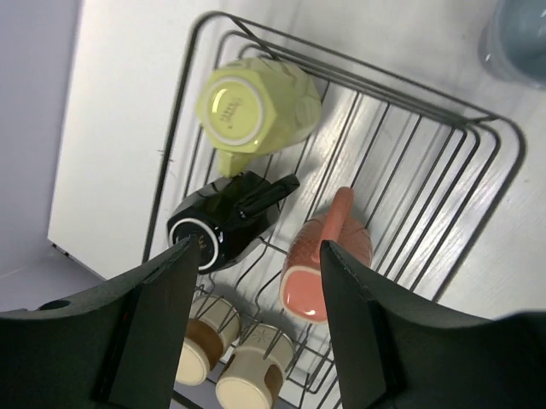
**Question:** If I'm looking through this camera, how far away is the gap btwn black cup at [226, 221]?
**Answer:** About 28.3 centimeters

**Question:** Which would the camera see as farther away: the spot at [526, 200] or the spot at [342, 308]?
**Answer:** The spot at [526, 200]

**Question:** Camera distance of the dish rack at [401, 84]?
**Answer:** About 31.6 centimeters

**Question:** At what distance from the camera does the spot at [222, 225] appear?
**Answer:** About 27.9 centimeters

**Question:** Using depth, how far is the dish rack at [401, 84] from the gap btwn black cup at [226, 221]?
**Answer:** About 21.0 centimeters

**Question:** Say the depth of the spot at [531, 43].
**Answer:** About 25.6 centimeters

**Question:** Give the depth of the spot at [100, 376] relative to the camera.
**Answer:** About 6.8 centimeters

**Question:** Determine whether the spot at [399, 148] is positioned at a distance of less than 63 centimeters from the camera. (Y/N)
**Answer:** Y

